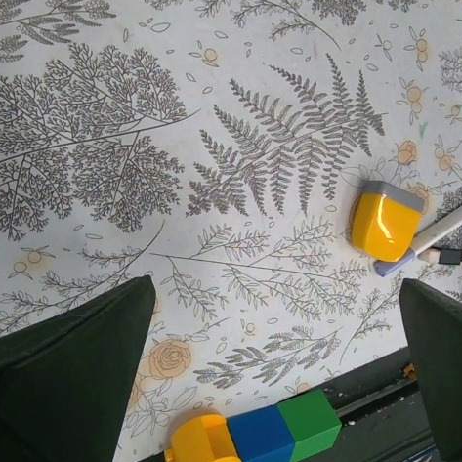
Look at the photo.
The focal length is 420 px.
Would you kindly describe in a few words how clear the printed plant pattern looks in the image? Fairly clear, slightly grainy
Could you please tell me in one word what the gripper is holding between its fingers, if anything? Nothing
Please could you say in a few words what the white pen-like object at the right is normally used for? Writing or drawing
Do I correct left or right to get aligned with the white marker at pixel [451, 225]? right
